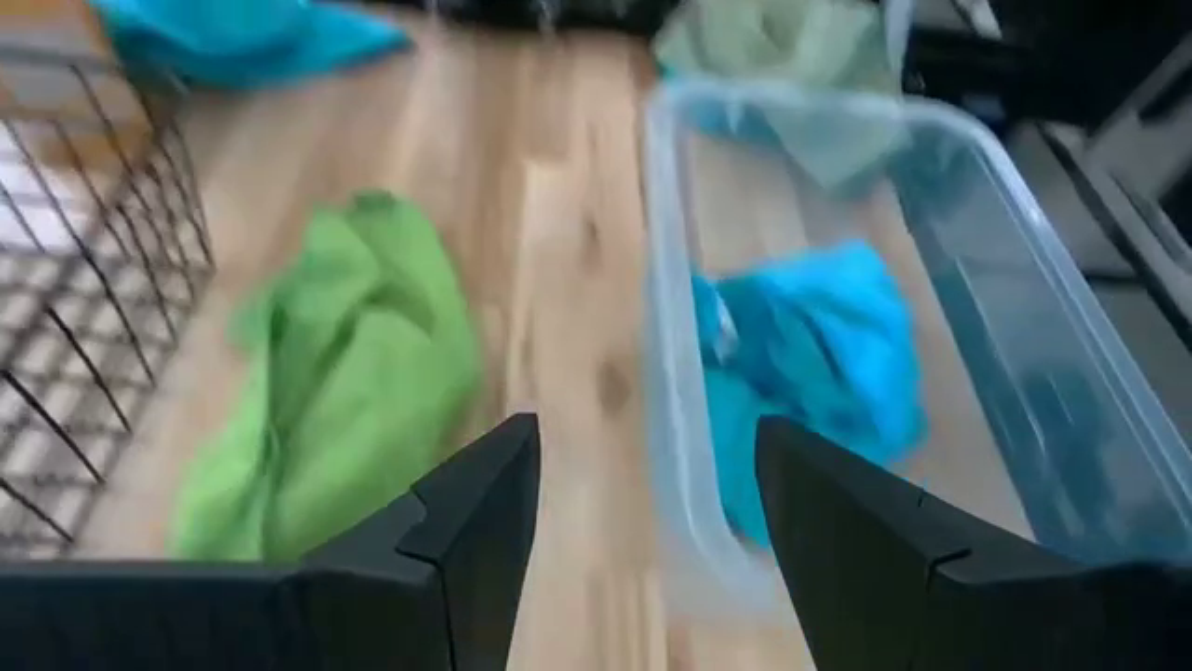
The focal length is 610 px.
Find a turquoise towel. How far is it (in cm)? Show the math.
Position in the image: (230, 43)
Edge pixels: (114, 43), (408, 43)
Span in the image = 408 - 114 = 294 px
Real span ≈ 22.2 cm
Depth = focal length × real span / span in the image = 610 × 22.2 / 294 = 46.1 cm
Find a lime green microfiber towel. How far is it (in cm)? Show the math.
Position in the image: (354, 334)
Edge pixels: (249, 365), (450, 427)
Span in the image = √((450 - 249)² + (427 - 365)²) = 210 px
Real span ≈ 11.1 cm
Depth = focal length × real span / span in the image = 610 × 11.1 / 210 = 32.2 cm
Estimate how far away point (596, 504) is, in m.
0.338
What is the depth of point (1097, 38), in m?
0.608
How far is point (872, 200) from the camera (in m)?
0.518
